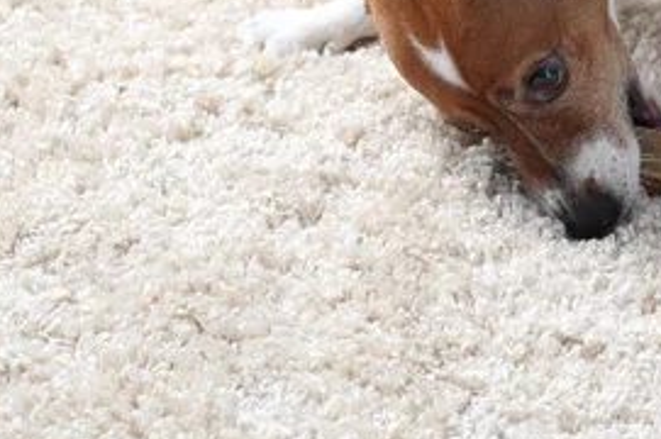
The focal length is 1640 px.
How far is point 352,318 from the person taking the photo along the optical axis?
208 cm

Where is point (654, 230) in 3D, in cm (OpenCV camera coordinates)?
(43, 1, 222)

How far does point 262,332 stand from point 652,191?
1.96 feet

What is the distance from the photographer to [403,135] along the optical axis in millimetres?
2349

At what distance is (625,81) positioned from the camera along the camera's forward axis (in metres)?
2.27

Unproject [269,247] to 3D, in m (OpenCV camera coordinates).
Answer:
(-0.08, 0.04, 2.18)

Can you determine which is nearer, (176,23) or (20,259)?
(20,259)

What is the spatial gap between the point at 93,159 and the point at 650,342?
32.0 inches

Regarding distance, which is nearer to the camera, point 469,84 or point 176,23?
point 469,84

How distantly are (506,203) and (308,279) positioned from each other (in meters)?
0.31

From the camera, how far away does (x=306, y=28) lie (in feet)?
8.22

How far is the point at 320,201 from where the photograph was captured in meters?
2.26

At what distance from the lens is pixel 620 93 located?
7.33ft

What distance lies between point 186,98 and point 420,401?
2.23 ft

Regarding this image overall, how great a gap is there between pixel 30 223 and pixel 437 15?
0.62 m

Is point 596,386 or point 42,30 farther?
point 42,30

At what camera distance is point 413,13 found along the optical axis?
2116 millimetres

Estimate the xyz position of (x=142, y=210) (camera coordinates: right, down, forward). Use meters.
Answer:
(-0.26, -0.01, 2.24)

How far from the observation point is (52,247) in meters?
2.18

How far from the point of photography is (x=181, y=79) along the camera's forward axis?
246 cm

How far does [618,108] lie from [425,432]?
0.56 meters
